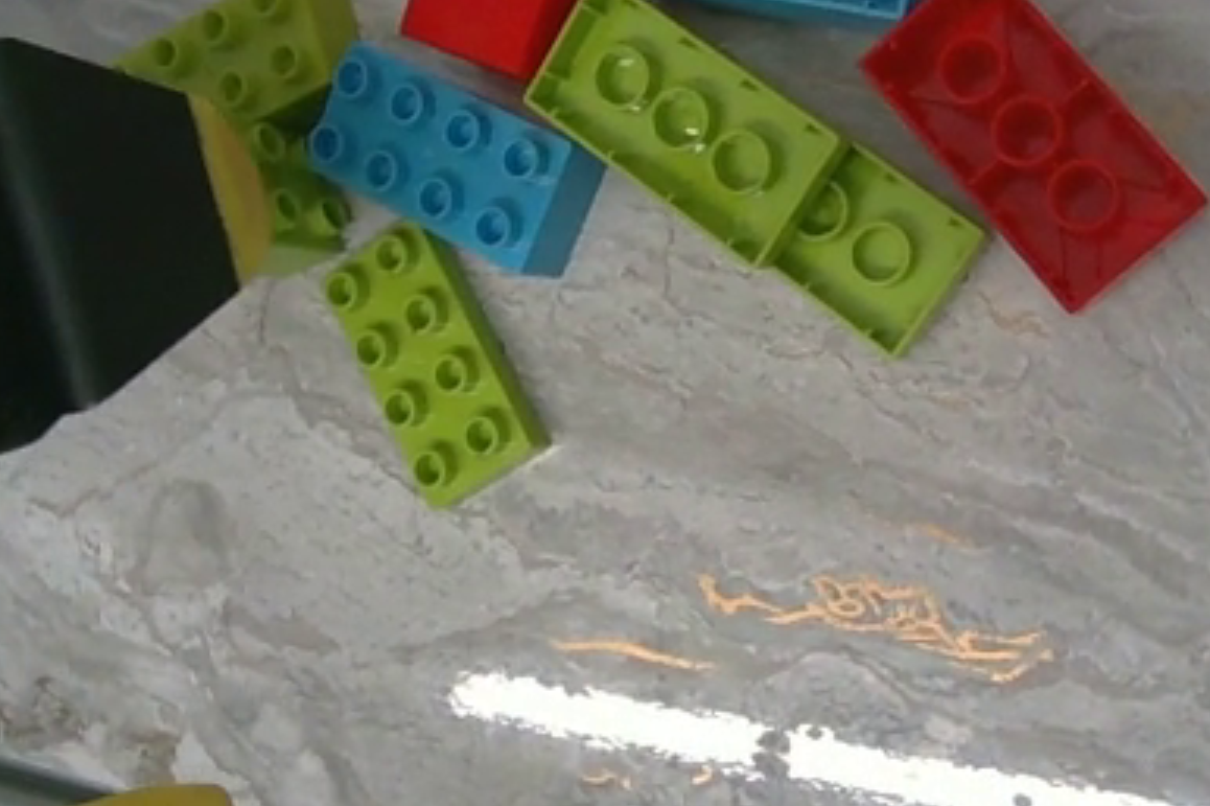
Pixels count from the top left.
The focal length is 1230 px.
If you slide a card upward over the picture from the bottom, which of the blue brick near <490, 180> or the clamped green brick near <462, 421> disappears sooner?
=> The clamped green brick.
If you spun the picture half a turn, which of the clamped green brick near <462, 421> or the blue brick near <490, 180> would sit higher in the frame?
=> The clamped green brick.
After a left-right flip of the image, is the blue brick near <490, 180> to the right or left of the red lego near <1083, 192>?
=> Right.
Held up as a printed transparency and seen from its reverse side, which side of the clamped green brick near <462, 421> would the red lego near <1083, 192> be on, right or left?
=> Left.
